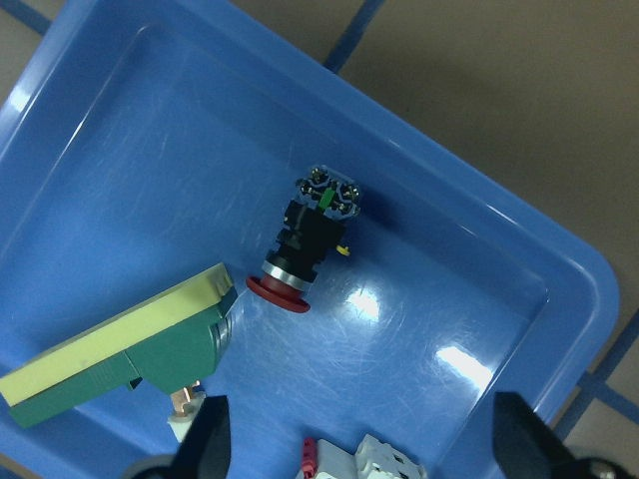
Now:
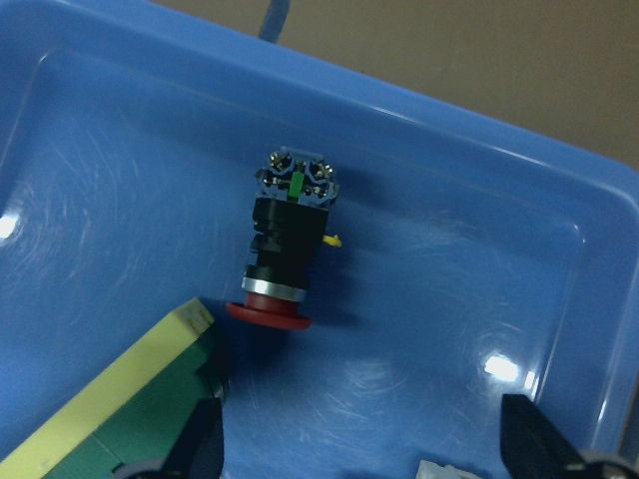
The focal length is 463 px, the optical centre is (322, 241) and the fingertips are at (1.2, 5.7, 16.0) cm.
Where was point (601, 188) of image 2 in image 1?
[572, 264]
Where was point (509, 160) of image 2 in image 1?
[504, 222]
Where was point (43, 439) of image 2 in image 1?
[84, 346]
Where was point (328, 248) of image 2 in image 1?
[338, 255]
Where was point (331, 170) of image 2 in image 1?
[358, 193]
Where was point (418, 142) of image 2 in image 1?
[436, 186]
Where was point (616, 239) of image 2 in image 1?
[573, 308]
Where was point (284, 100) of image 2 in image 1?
[334, 122]
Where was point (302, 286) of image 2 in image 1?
[309, 279]
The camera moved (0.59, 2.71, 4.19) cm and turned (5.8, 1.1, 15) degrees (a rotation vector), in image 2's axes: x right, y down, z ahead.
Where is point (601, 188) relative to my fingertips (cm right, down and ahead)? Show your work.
Match in image 1: (572, 264)
Lens distortion: small
With the camera's turn undone = (572, 264) rotated by (-5.8, -1.1, -15) degrees = (565, 246)
Disparity in y = 246 - 188 = 58 px
Pixels from centre = 246 - 241 = 5 px
Depth = (focal length * move down - pixels from centre * move ahead) / disparity = (463 * 2.71 - 5 * 4.19) / 58 = (1254.73 - 20.95) / 58 = 1233.78 / 58 = 21.3 cm
Right of the camera = (x - centre x) * depth / focal length = (601 - 322) * 21.3 / 463 = 12.8 cm
Down from the camera = (y - centre y) * depth / focal length = (188 - 241) * 21.3 / 463 = -2.4 cm
Offset = (right, down, depth) - fingertips = (12.8, -2.4, 21.3) - (1.2, 5.7, 16.0) = (11.6, -8.1, 5.3) cm
Between the fingers? no
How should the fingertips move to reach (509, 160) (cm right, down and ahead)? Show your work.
Match in image 1: (504, 222)
Lens distortion: small
With the camera's turn undone = (504, 222) rotated by (-5.8, -1.1, -15) degrees = (488, 224)
Disparity in y = 224 - 160 = 64 px
Pixels from centre = 224 - 241 = -17 px
Depth = (focal length * move down - pixels from centre * move ahead) / disparity = (463 * 2.71 - (-17) * 4.19) / 64 = (1254.73 - (-71.23)) / 64 = 1325.96 / 64 = 20.7 cm
Right of the camera = (x - centre x) * depth / focal length = (509 - 322) * 20.7 / 463 = 8.4 cm
Down from the camera = (y - centre y) * depth / focal length = (160 - 241) * 20.7 / 463 = -3.6 cm
Offset = (right, down, depth) - fingertips = (8.4, -3.6, 20.7) - (1.2, 5.7, 16.0) = (7.2, -9.3, 4.7) cm
Between the fingers? no
